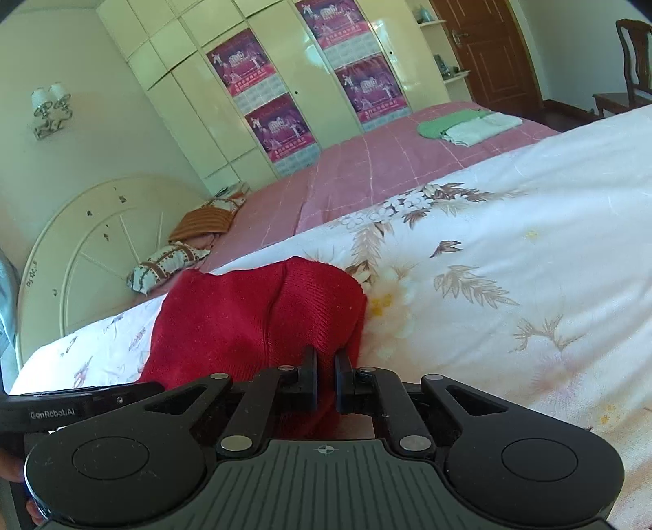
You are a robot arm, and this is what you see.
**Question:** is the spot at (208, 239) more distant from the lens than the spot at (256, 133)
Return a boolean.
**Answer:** False

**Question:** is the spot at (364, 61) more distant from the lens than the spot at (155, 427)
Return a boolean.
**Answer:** True

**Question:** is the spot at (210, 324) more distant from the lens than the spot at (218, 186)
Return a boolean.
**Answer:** False

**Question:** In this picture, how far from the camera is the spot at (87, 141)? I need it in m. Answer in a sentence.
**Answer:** The estimated depth of the spot at (87, 141) from the camera is 1.17 m.

